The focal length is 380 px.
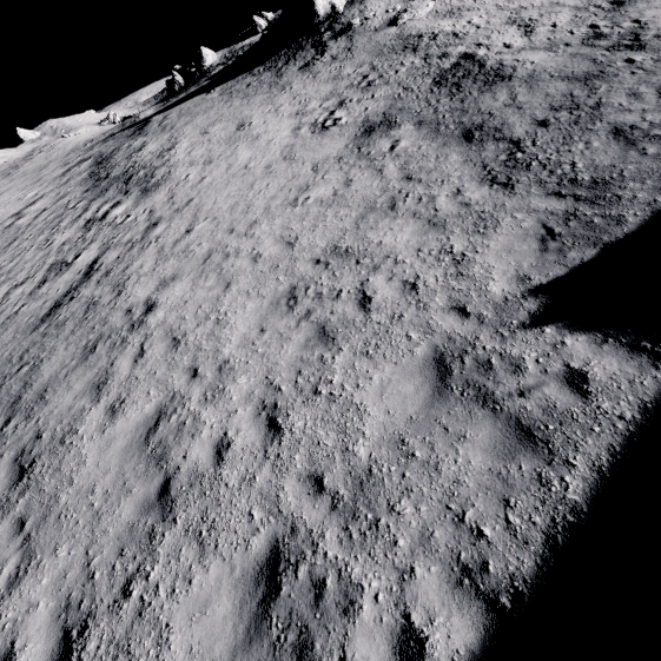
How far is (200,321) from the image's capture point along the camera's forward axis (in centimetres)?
961

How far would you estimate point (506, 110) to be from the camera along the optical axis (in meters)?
12.5

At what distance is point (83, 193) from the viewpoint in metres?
20.5

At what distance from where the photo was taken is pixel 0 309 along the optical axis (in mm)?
13679

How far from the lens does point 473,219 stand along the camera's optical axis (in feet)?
30.0

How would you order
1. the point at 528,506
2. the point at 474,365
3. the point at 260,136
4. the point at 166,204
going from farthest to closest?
the point at 260,136 → the point at 166,204 → the point at 474,365 → the point at 528,506

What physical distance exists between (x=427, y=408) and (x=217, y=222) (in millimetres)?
10353

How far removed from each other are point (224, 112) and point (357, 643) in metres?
26.1

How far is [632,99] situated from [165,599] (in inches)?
613

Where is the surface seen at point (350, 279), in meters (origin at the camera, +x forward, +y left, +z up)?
(8.98, -0.47, 1.20)

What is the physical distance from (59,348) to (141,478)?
20.7 feet

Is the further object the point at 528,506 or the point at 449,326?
the point at 449,326

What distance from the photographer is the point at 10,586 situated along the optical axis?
6127 mm

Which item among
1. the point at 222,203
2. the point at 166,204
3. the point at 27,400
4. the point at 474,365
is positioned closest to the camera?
the point at 474,365

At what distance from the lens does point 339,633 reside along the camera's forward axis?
4.35m

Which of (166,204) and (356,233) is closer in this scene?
(356,233)

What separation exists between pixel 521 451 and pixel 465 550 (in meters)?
1.50

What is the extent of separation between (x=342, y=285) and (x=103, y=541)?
6.70 meters

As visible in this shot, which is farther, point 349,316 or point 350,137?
point 350,137

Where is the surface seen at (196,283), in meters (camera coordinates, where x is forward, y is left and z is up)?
(10.91, 3.92, 1.37)

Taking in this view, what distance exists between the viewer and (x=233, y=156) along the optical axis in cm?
1729

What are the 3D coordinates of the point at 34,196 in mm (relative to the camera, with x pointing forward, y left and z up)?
(23616, 18816, 8541)

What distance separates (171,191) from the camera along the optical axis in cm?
1662
